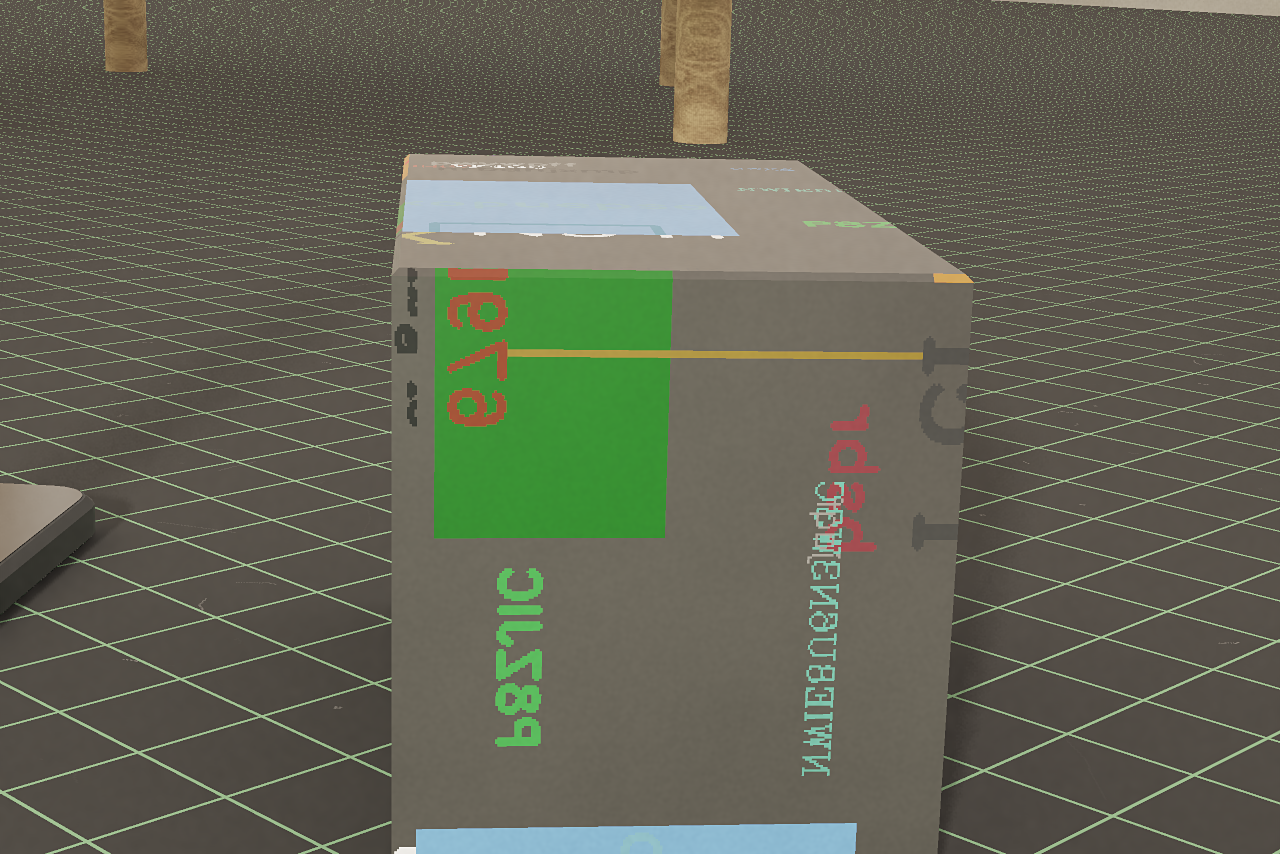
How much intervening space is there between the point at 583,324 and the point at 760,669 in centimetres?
4.5

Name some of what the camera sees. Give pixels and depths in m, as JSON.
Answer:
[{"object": "box", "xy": [668, 510], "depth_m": 0.237}]

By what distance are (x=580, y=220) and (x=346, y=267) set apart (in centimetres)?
42.5

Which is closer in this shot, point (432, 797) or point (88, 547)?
point (432, 797)

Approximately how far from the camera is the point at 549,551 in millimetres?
237

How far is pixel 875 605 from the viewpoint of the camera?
0.794 ft

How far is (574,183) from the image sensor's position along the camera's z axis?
305 mm

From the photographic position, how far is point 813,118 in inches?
49.22

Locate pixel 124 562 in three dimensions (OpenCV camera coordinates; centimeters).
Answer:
(-8.9, 2.4, 37.1)

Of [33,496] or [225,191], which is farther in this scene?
[225,191]

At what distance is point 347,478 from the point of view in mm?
430

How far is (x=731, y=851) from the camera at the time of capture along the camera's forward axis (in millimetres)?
247

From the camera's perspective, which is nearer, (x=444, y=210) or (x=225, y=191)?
(x=444, y=210)

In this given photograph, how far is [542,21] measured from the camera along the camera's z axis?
230.8 cm

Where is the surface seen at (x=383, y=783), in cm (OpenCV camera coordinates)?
(-3.4, 4.7, 28.0)

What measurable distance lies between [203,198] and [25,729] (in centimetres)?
56.3

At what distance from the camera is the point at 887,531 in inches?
9.45
